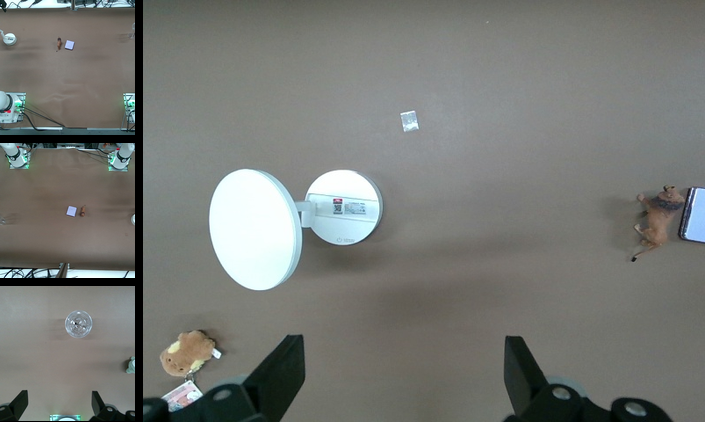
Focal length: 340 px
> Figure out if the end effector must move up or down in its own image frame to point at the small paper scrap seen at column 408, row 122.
up
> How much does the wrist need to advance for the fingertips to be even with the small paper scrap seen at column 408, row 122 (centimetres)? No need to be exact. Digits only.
39
